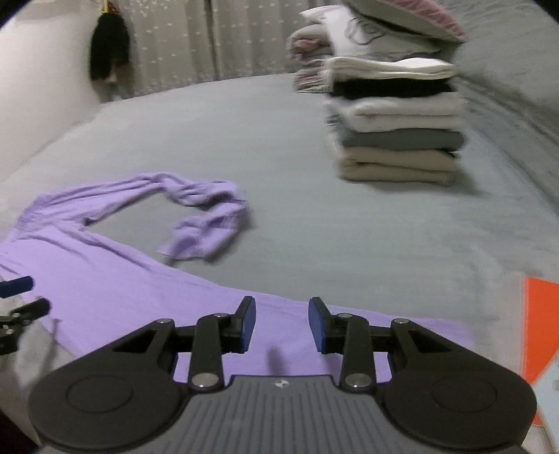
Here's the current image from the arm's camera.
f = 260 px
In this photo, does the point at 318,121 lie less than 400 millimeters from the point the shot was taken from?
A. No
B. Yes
A.
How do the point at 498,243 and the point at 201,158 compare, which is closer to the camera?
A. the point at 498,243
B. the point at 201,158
A.
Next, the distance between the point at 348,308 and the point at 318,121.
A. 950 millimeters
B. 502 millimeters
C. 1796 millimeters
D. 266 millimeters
B.
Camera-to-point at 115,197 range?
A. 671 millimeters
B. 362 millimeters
B.
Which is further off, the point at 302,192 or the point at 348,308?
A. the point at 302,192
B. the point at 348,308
A.
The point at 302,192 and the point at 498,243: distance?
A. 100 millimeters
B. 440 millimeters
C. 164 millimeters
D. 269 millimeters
D.
